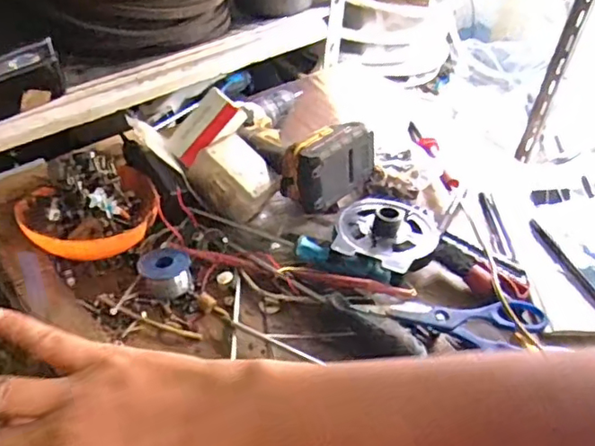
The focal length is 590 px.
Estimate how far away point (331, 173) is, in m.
0.671
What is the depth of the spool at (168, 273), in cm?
63.6
